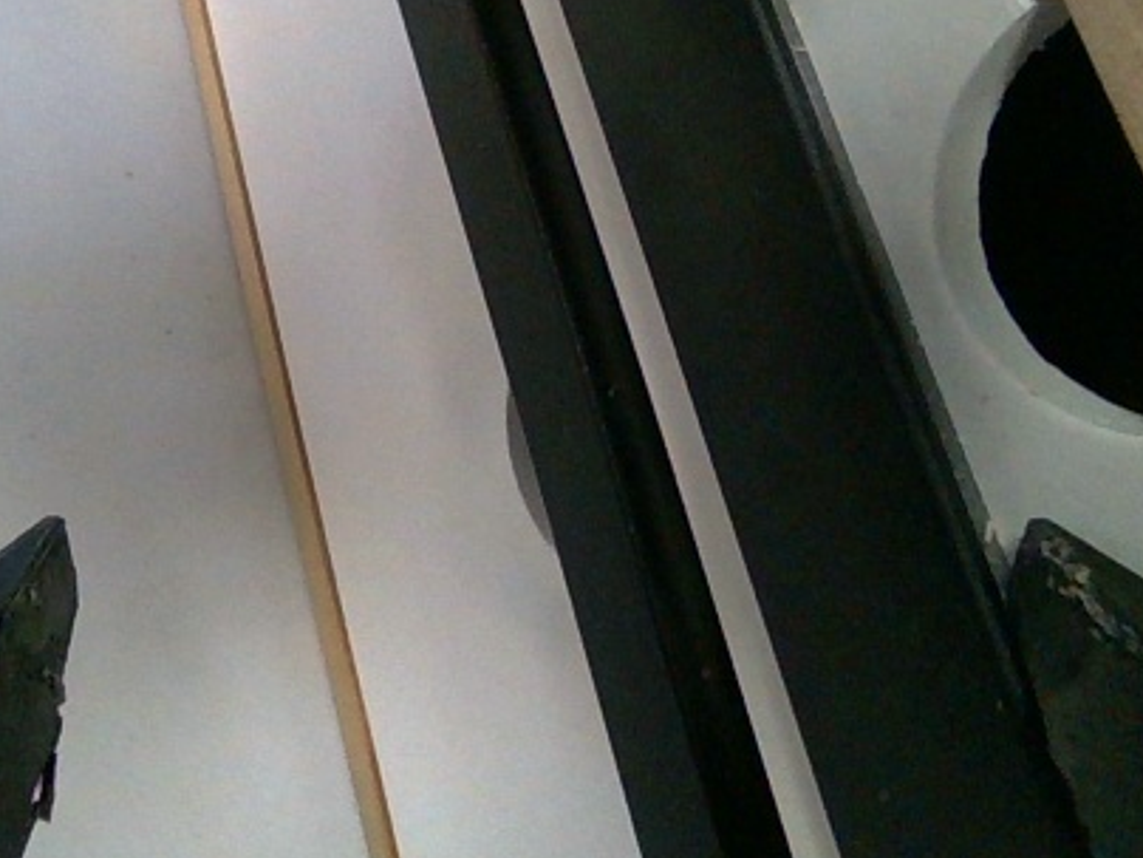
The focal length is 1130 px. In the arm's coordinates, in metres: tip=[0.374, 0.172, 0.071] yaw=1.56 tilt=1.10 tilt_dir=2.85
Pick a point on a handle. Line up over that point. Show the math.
Handle: at (513, 321)
Spot straight below the gripper: (91, 749)
Gap right in the picture ~ 0.000 m
Gap up in the picture ~ 0.024 m
Picture right, in the arm's axes = (cos(yaw), sin(yaw)) = (cos(1.56), sin(1.56)) = (0.011, 1.000)
Picture up, in the arm's axes = (-sin(yaw), cos(yaw)) = (-1.000, 0.011)
Move = gap right * picture right + gap up * picture up = 0.000 * (0.011, 1.000) + 0.024 * (-1.000, 0.011) = (-0.024, 0.000) m
Goal = tip + move = (0.374, 0.172) + (-0.024, 0.000) = (0.350, 0.172) m
Distance to move = sqrt((-0.024)**2 + 0.000**2) = 0.024 m
Lined up to begin with (within 0.02 m)? 0.024 >= 0.02, so no
